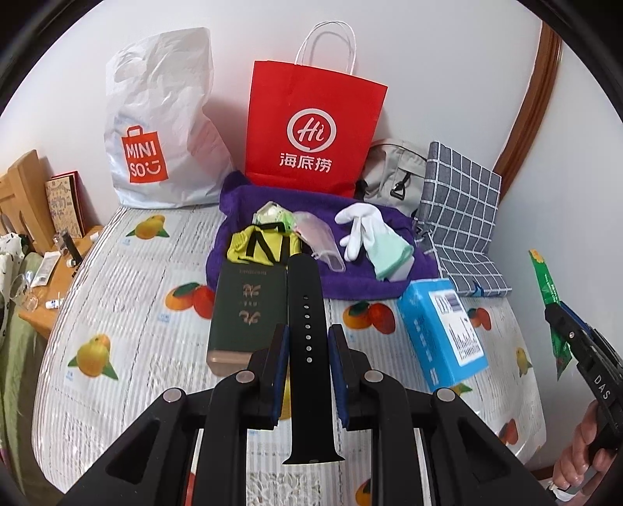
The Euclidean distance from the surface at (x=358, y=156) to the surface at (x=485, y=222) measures 36.0cm.
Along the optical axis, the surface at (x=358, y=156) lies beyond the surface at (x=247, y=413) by 34.4cm.
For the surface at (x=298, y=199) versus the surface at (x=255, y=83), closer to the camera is the surface at (x=255, y=83).
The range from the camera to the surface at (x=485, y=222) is 46.3cm.
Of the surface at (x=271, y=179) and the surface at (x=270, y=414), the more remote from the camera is the surface at (x=271, y=179).
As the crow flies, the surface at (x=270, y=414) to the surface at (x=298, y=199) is 42.0cm.
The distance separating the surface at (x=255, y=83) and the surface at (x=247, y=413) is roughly 42.5cm.
